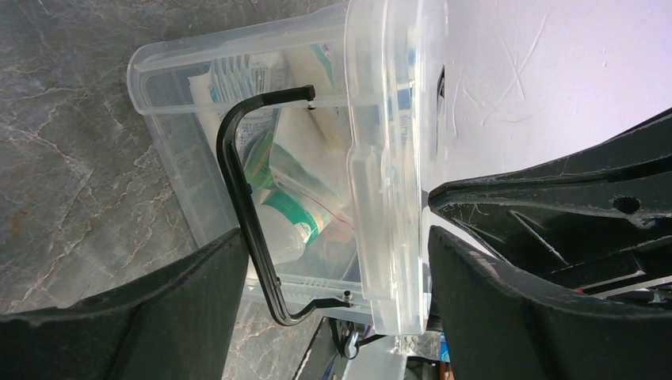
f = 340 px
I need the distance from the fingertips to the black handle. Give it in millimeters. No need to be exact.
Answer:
61
